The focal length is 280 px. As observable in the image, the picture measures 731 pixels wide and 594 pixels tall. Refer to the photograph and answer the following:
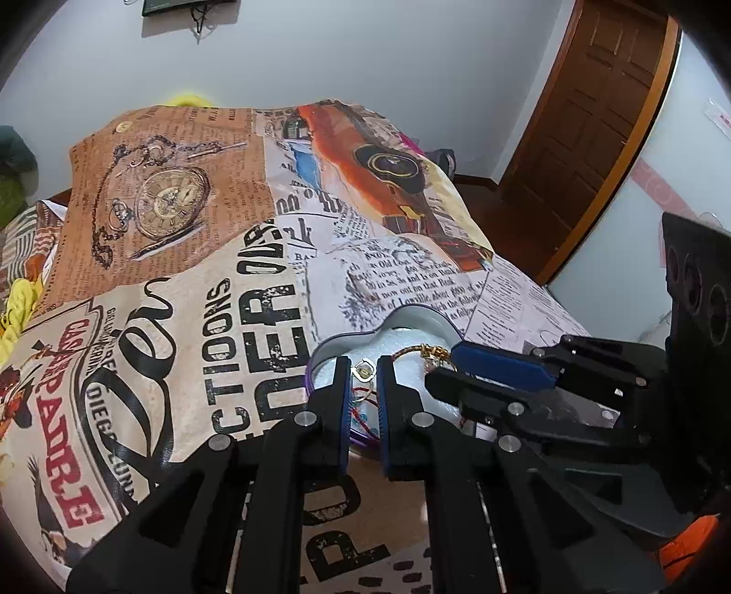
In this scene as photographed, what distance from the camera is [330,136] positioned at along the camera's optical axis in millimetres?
539

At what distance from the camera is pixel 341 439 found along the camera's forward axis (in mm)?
74

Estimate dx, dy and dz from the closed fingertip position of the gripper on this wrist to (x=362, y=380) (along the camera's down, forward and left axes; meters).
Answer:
(0.012, 0.018, 0.001)

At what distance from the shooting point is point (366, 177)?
50.5cm

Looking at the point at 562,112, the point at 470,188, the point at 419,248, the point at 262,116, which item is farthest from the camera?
the point at 470,188

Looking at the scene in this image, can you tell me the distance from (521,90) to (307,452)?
7.211ft

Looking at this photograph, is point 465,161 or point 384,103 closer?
point 384,103

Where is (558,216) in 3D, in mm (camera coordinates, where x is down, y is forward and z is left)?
(-511, 1484, -1265)

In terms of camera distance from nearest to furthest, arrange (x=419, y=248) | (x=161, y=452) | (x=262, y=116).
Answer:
(x=161, y=452)
(x=419, y=248)
(x=262, y=116)

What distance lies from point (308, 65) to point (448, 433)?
137.1 centimetres

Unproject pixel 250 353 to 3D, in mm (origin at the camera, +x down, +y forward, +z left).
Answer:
(37, 162, 72)

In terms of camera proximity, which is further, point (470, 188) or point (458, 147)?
point (470, 188)

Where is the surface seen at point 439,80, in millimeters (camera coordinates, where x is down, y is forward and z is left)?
(-1167, 1170, -402)

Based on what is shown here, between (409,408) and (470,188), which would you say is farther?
(470,188)

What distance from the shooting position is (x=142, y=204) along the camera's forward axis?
11.90 inches

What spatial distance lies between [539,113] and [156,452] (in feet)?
7.378

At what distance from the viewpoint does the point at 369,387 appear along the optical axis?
0.484 feet

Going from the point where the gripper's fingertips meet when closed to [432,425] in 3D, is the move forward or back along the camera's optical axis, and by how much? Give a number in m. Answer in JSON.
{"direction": "back", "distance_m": 0.055}

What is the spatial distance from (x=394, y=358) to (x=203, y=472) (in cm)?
12.4

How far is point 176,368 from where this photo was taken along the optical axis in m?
0.151

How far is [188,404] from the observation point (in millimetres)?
131

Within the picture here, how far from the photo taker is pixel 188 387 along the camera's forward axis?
5.39 inches

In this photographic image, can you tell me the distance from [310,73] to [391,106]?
1.563 ft

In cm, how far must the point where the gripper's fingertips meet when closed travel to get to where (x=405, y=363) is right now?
3.9

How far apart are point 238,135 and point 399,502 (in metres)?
0.549

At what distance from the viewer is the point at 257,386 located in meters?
0.153

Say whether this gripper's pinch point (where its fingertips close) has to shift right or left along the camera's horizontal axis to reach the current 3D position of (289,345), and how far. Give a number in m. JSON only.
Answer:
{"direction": "left", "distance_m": 0.049}
